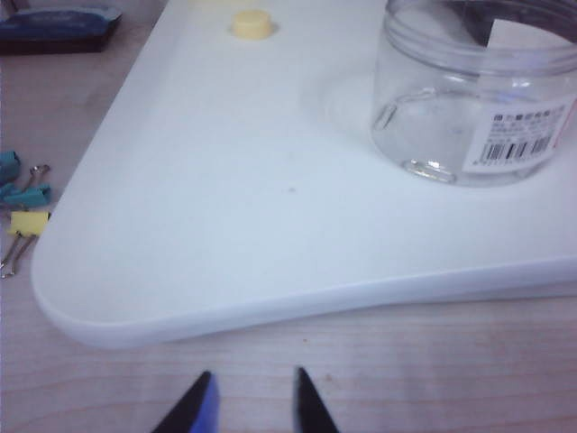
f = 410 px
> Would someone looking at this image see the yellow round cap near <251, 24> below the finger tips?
no
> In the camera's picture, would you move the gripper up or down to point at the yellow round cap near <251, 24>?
up
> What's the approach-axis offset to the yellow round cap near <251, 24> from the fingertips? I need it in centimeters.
30.3 cm
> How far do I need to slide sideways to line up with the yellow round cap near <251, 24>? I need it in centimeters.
3.0 cm left
